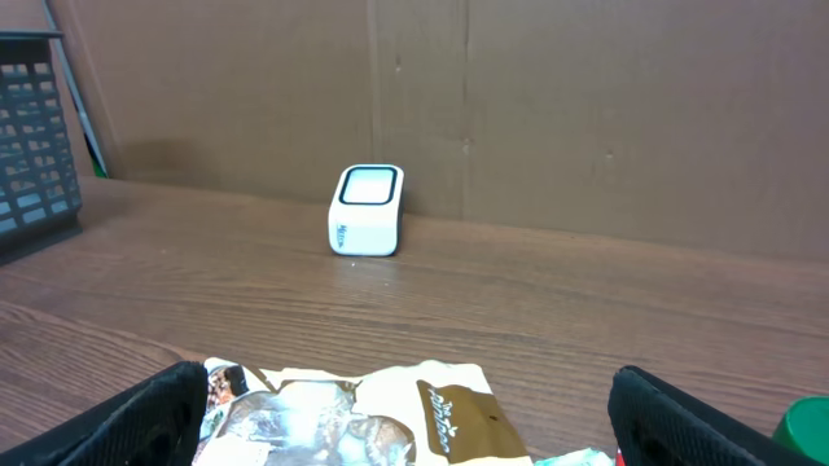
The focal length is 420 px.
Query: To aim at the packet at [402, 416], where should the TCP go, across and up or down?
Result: Translate 7 millimeters to the left and 159 millimeters down.
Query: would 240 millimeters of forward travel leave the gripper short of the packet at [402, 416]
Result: no
